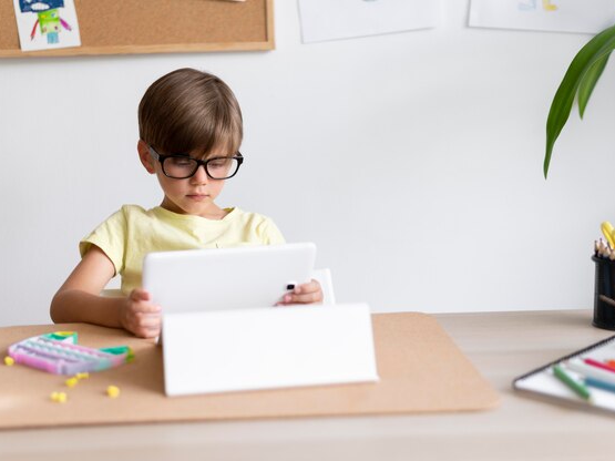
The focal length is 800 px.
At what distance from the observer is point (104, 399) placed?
0.82m

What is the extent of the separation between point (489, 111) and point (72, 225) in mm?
1112

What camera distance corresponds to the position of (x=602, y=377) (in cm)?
85

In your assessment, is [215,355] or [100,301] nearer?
[215,355]

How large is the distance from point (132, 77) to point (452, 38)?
0.82 meters

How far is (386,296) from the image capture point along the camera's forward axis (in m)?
2.13

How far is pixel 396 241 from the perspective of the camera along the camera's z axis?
2.11 m

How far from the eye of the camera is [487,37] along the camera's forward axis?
204cm

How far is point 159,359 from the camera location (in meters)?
0.94

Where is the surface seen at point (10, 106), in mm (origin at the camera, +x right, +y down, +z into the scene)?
(-742, -309, 1993)

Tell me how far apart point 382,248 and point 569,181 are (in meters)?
0.52

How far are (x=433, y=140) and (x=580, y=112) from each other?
0.37m

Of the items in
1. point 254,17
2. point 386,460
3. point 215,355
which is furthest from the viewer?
point 254,17

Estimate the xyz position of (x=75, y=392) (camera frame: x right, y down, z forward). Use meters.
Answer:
(-0.24, 0.17, 0.84)

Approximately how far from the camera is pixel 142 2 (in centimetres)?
194

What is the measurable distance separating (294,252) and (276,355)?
0.16 metres

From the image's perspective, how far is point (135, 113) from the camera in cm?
201

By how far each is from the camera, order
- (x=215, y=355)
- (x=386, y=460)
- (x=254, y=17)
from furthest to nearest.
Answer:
1. (x=254, y=17)
2. (x=215, y=355)
3. (x=386, y=460)

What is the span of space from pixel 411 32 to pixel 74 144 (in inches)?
35.4

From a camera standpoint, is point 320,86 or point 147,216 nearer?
point 147,216

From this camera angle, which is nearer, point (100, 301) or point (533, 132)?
point (100, 301)

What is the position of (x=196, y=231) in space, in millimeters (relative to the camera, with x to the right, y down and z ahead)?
(-196, 1, 1408)

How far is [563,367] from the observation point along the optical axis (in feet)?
2.94
